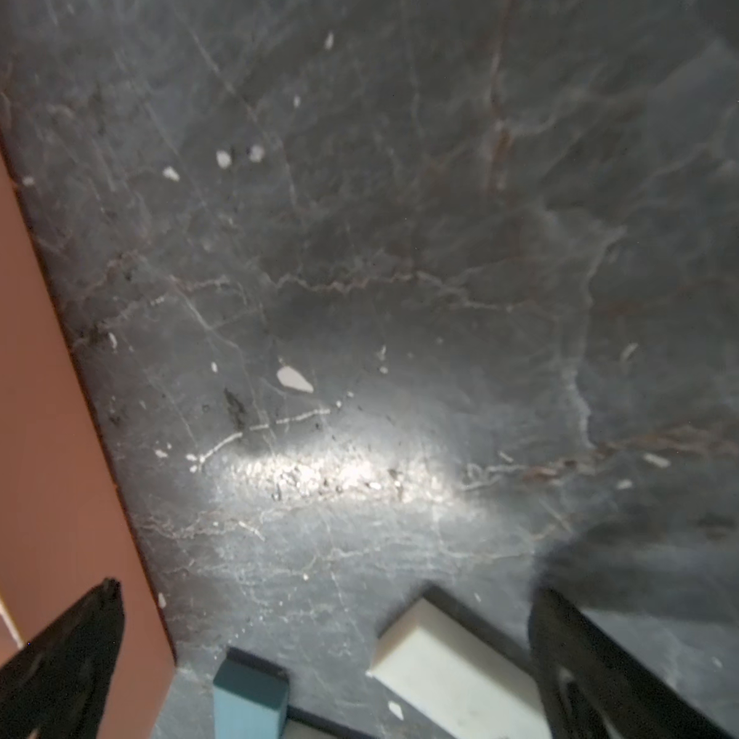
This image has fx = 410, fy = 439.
Operator: To get the blue eraser seen at x=250, y=694 to the horizontal middle of the wrist-camera image, which way does it need to be moved sideways?
Robot: Right
Operator: which direction does the white eraser seen at x=435, y=663 need to be dragged to reach the blue eraser seen at x=250, y=694, right or left?
Robot: Left
